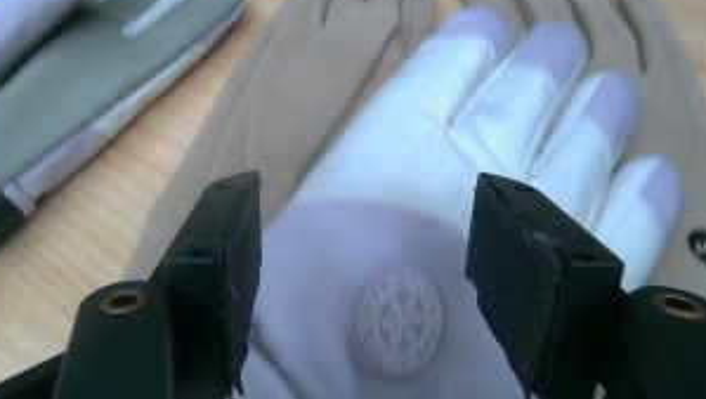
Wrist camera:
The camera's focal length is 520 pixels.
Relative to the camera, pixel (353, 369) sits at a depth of 0.138 meters.
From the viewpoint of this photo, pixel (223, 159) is 0.215 meters away.
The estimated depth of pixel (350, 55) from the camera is 0.223 meters.
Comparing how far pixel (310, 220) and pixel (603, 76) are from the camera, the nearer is pixel (310, 220).
